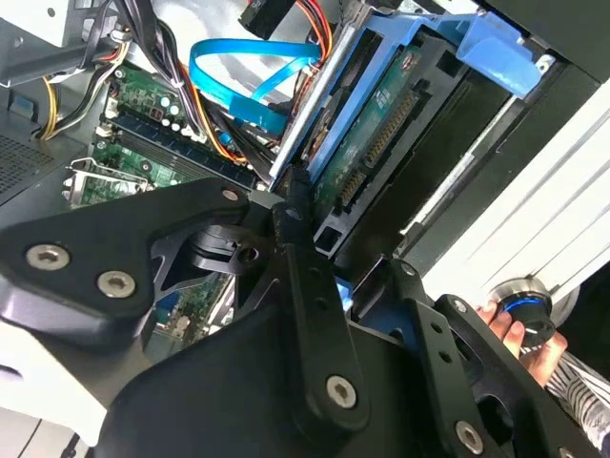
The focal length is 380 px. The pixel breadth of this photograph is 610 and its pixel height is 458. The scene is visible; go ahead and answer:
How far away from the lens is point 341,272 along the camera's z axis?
136 millimetres

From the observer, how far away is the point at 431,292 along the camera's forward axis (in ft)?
1.489

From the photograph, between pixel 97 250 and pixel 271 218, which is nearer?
pixel 97 250

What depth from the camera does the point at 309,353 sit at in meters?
0.067

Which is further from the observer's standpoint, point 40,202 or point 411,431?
point 40,202

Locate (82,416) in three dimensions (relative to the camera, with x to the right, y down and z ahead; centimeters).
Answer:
(-3.6, 3.1, 6.1)

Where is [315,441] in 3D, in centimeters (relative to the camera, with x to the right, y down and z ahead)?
(0.2, 3.4, 5.9)

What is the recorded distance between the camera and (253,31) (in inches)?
5.79

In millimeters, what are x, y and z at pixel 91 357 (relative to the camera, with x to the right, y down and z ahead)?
(-36, 22, 63)

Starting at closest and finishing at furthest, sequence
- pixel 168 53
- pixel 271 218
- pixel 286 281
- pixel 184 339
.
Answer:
pixel 286 281 → pixel 271 218 → pixel 168 53 → pixel 184 339

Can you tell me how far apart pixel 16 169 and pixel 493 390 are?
35.3 centimetres

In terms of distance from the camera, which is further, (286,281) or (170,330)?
(170,330)

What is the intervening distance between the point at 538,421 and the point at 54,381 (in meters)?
0.097

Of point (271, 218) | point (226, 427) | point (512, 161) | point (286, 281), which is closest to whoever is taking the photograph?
point (226, 427)

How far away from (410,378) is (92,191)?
0.384m

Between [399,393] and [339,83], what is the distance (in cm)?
14.6

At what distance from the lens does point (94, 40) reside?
24.3 centimetres

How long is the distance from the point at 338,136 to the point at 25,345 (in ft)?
0.382

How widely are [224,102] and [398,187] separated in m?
0.081

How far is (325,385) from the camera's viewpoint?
6.3cm

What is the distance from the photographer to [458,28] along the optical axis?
105 mm

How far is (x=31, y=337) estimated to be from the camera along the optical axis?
6.0 centimetres

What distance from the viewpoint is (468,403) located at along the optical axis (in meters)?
0.074
